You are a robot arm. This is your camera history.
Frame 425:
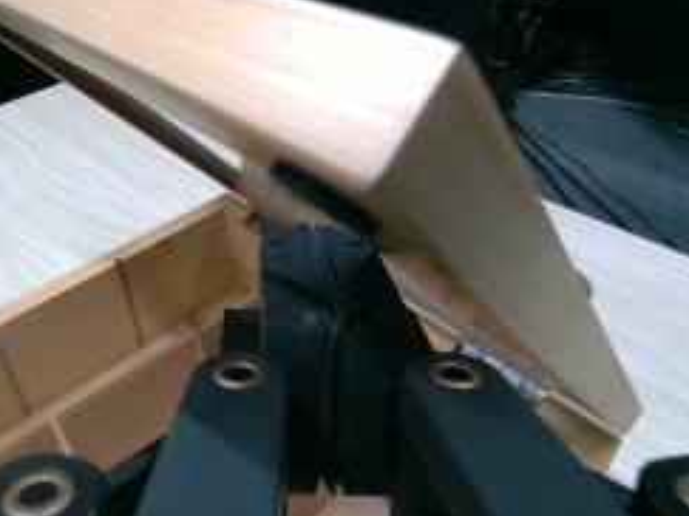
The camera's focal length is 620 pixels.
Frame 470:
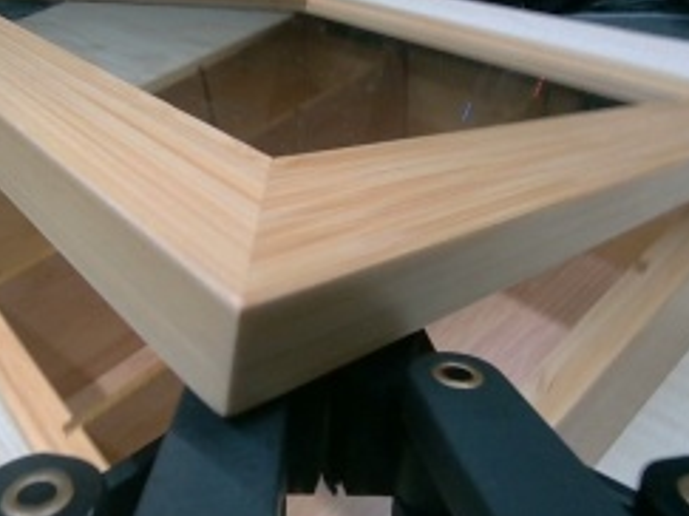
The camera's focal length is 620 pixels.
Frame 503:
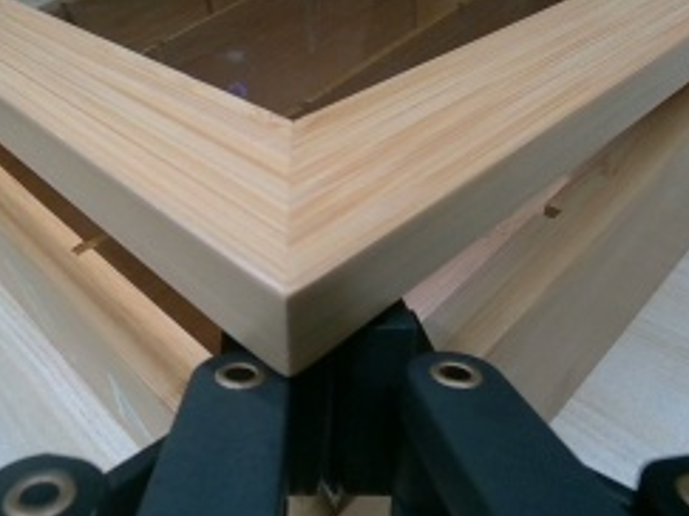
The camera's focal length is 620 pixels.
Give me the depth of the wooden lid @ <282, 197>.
7.4 centimetres

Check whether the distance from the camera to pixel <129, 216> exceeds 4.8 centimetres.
yes

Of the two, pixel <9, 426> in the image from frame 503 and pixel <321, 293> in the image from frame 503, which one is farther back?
pixel <9, 426> in the image from frame 503

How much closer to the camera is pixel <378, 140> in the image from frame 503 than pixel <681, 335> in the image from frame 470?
13.6 centimetres

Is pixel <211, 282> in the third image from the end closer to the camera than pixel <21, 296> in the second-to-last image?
no

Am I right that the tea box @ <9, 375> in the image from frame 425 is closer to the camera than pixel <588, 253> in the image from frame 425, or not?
yes

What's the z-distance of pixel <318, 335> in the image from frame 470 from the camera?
6.8 centimetres

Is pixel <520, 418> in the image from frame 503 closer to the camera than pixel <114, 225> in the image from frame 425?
yes

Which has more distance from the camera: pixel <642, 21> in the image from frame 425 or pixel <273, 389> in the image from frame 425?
pixel <642, 21> in the image from frame 425

